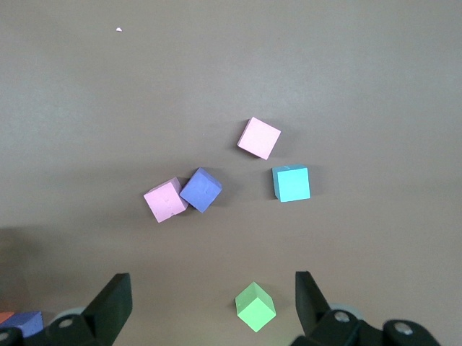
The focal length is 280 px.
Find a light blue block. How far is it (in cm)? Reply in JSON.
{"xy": [291, 183], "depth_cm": 53.5}
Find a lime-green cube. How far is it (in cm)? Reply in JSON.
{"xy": [256, 307], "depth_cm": 58.2}
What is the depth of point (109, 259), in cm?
61.5
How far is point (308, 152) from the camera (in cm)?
58.5
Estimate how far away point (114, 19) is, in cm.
53.0
